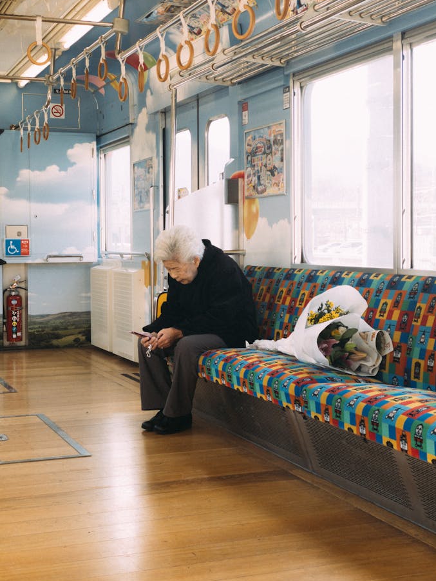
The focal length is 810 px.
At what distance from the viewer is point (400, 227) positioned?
14.0ft

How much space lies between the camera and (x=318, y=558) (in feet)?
9.39

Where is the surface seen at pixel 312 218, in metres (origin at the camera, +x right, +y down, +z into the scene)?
(0.61, -0.47, 5.26)

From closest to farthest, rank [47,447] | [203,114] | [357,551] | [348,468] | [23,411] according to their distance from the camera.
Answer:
[357,551], [348,468], [47,447], [23,411], [203,114]

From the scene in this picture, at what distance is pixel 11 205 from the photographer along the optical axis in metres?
8.87

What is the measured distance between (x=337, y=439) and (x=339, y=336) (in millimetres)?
460

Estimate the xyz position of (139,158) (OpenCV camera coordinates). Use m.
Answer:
(-0.77, -1.30, 7.95)

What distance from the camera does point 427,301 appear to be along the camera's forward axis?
12.1ft

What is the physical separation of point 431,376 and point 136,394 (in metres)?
3.00

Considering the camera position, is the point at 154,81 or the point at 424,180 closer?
the point at 424,180

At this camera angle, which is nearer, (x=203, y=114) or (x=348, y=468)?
(x=348, y=468)

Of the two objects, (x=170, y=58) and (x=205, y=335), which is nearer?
(x=205, y=335)

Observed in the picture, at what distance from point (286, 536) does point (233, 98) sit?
373 centimetres

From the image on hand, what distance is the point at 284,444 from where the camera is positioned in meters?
4.16

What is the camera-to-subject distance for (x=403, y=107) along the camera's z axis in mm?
4240

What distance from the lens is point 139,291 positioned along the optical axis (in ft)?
25.1

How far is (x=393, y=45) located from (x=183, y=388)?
219 centimetres

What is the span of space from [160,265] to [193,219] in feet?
3.98

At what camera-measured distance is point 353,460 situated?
3.52 metres

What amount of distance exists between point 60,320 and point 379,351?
238 inches

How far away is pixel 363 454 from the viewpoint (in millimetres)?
3416

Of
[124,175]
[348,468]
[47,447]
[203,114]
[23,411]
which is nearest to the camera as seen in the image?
[348,468]

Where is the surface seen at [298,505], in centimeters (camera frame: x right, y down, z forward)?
(34, 91, 343)
